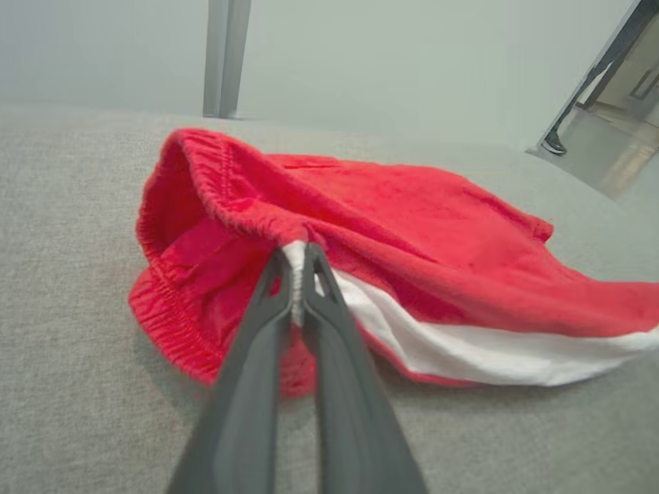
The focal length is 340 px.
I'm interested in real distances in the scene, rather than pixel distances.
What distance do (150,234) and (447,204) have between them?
19.2cm

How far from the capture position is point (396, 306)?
14.1 cm

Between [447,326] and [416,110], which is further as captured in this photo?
[416,110]

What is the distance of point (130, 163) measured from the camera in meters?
0.227

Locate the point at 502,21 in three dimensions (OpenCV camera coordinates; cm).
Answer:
(38.3, -50.2, 76.1)

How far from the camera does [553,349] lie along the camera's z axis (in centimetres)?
18.5

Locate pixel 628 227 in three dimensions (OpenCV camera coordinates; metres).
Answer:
(0.369, -0.025, 0.447)

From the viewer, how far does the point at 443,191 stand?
0.246 m

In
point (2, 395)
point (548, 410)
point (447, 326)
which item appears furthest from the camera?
point (548, 410)

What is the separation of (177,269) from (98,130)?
0.201 m

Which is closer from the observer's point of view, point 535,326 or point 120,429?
point 120,429

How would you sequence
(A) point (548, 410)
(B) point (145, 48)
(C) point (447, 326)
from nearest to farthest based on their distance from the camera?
(C) point (447, 326) < (A) point (548, 410) < (B) point (145, 48)

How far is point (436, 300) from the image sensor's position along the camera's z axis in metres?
0.162

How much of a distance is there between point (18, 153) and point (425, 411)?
0.298m

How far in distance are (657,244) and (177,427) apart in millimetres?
558

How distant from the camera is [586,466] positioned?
17.7cm

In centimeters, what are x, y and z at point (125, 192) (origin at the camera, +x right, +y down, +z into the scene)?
(-13.2, -3.6, 20.2)

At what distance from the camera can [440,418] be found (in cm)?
16.5

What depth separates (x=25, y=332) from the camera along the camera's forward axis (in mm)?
125

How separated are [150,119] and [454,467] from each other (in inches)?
13.64

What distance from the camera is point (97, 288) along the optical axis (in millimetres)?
149

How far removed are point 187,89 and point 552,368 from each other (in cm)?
65.1

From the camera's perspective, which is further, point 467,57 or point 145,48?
point 467,57
